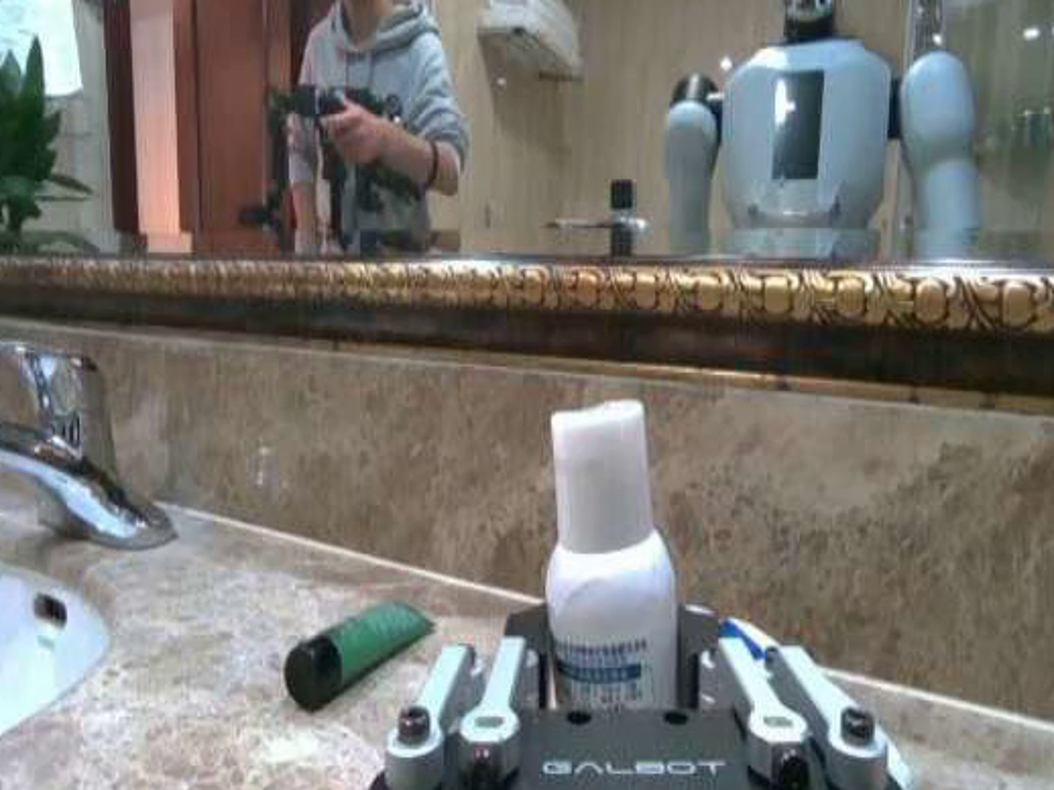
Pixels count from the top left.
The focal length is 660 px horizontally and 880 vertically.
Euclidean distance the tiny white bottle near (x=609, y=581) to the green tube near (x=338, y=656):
21.3 centimeters
